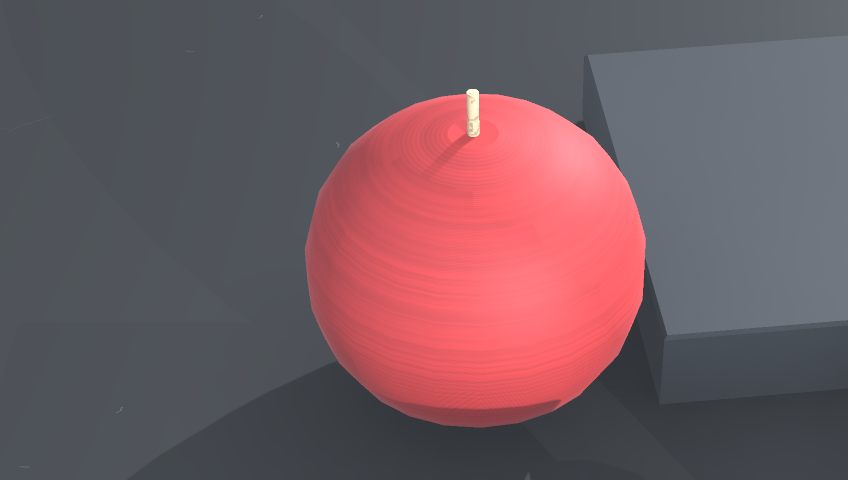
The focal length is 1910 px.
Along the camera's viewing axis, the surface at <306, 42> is 54.2 cm out.
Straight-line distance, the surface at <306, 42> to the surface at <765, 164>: 14.8 cm.
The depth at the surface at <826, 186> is 45.0 cm.
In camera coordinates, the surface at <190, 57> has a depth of 53.8 cm.
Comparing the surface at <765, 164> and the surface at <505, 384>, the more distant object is the surface at <765, 164>.
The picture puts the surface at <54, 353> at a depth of 44.4 cm.
